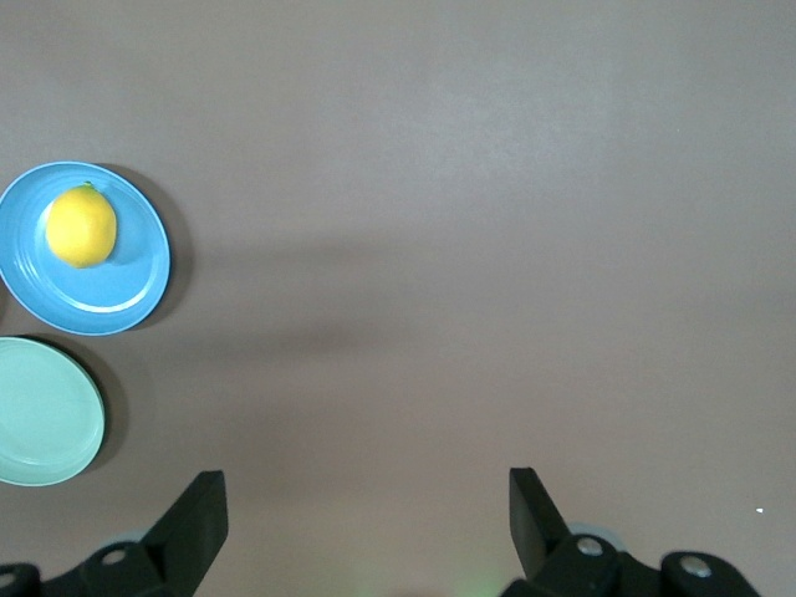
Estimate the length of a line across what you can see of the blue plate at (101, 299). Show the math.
Real size ≈ 19.7 cm
Opposite edges: (85, 163), (85, 333)
Apparent size = 333 - 163 = 170 px
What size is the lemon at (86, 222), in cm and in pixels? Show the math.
Real size ≈ 7.6 cm
Opposite edges: (55, 254), (108, 201)
Apparent size = √((108 - 55)² + (254 - 201)²) = 75 px
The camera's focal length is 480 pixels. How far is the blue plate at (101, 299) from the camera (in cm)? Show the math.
Depth = focal length · real size / apparent size = 480 · 19.7 / 170 = 55.6 cm
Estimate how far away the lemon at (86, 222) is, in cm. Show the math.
Depth = focal length · real size / apparent size = 480 · 7.6 / 75 = 48.6 cm
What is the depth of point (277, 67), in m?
0.520
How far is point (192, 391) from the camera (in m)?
0.603
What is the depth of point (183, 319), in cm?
58.3
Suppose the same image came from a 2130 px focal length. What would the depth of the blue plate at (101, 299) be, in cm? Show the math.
Depth = focal length · real size / apparent size = 2130 · 19.7 / 170 = 246.8 cm
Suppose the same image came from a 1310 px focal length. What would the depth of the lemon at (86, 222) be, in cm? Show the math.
Depth = focal length · real size / apparent size = 1310 · 7.6 / 75 = 132.7 cm
